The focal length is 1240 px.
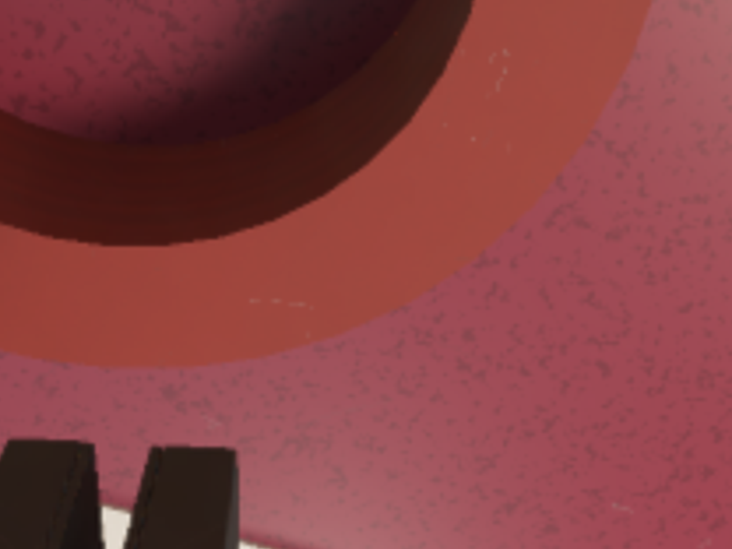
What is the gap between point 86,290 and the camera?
0.148 meters

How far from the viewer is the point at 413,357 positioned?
0.186 metres

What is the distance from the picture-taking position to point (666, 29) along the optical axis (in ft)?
0.520

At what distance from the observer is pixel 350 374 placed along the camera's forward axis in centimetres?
18.7

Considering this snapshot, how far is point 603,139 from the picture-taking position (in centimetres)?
16.7

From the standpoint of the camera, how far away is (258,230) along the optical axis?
144mm

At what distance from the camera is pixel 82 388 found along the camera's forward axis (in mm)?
187
